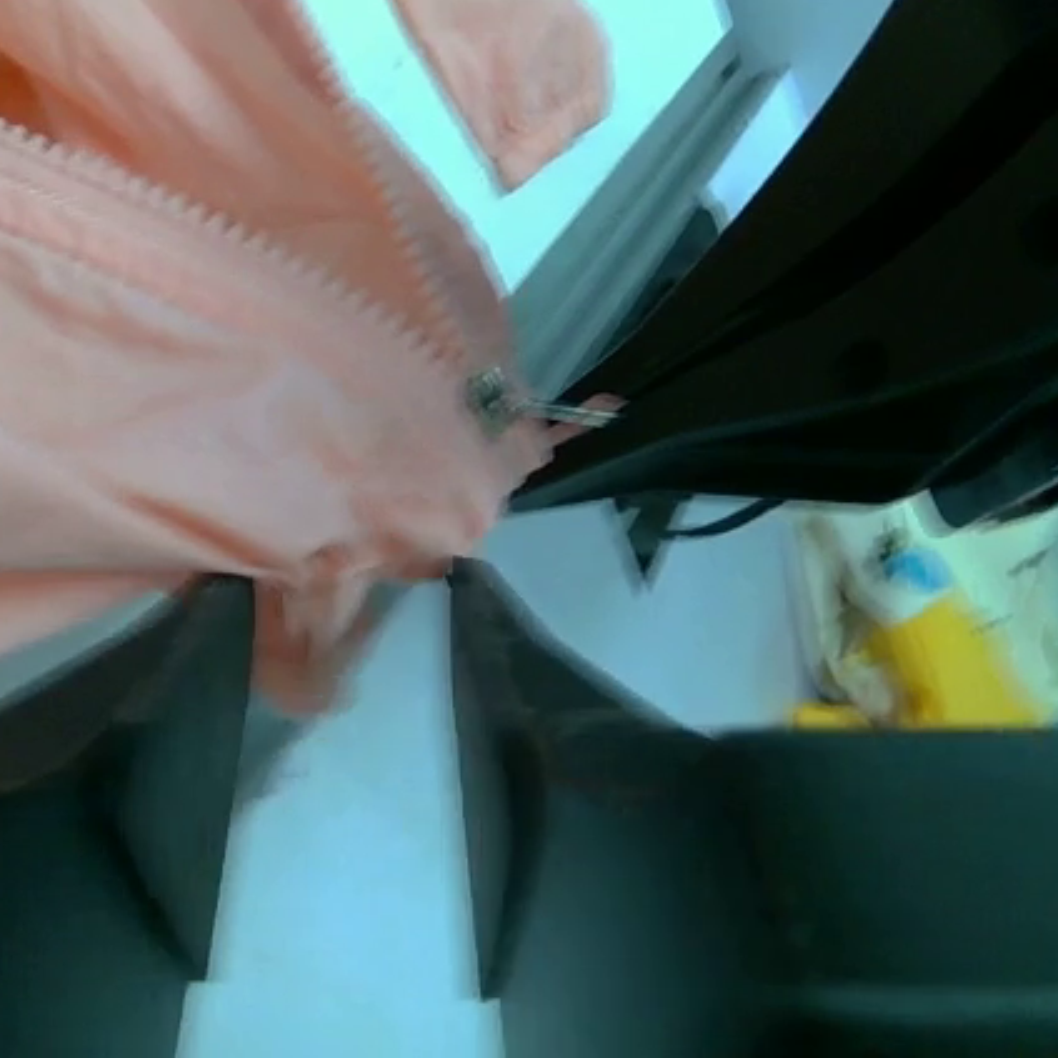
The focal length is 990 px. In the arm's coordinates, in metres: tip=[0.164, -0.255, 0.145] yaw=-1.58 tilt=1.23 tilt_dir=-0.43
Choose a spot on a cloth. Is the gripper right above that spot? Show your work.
Cloth: pixel (33, 301)
Spot straight below the gripper: (273, 579)
Offset right in the image ≈ -0.033 m
Offset up in the image ≈ 0.044 m
Image right, in the arm's axes = (cos(yaw), sin(yaw)) = (cos(-1.58), sin(-1.58)) = (-0.009, -1.000)
Image up, in the arm's axes = (-sin(yaw), cos(yaw)) = (1.000, -0.009)
Move = offset right * image right + offset up * image up = -0.033 * (-0.009, -1.000) + 0.044 * (1.000, -0.009) = (0.044, 0.033) m
Target = tip + move = (0.164, -0.255) + (0.044, 0.033) = (0.208, -0.222) m
Distance to move = sqrt(0.044^2 + 0.033^2) = 0.055 m
Lined up (within 0.02 m)? 0.055 >= 0.02, so no
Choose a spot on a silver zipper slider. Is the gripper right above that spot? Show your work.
Silver zipper slider: pixel (488, 393)
Spot straight below the gripper: (273, 579)
Offset right in the image ≈ 0.031 m
Offset up in the image ≈ 0.033 m
Image right, in the arm's axes = (cos(yaw), sin(yaw)) = (cos(-1.58), sin(-1.58)) = (-0.009, -1.000)
Image up, in the arm's axes = (-sin(yaw), cos(yaw)) = (1.000, -0.009)
Move = offset right * image right + offset up * image up = 0.031 * (-0.009, -1.000) + 0.033 * (1.000, -0.009) = (0.033, -0.031) m
Target = tip + move = (0.164, -0.255) + (0.033, -0.031) = (0.197, -0.286) m
Distance to move = sqrt(0.033^2 + (-0.031)^2) = 0.045 m
Lined up (within 0.02 m)? 0.045 >= 0.02, so no
